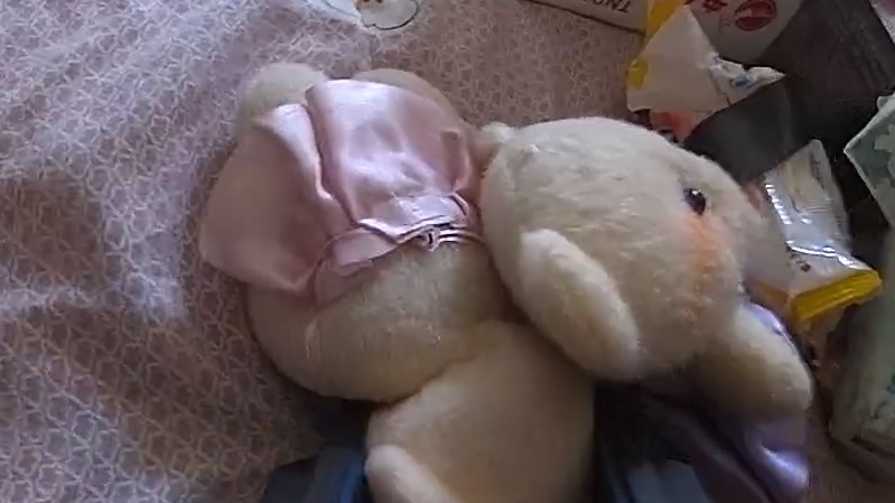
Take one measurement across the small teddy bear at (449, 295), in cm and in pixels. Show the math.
True span: about 7.2 cm
Endpoints: (308, 389), (676, 146)
Span in the image = sqrt((676 - 308)^2 + (389 - 146)^2) = 441 px
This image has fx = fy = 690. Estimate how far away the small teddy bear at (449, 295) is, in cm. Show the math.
Depth = focal length * true span / span in the image = 690 * 7.2 / 441 = 11.3 cm
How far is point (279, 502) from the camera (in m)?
0.09
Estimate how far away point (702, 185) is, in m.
0.11
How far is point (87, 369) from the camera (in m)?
0.10
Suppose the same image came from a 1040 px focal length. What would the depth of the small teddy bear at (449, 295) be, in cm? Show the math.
Depth = focal length * true span / span in the image = 1040 * 7.2 / 441 = 17.0 cm
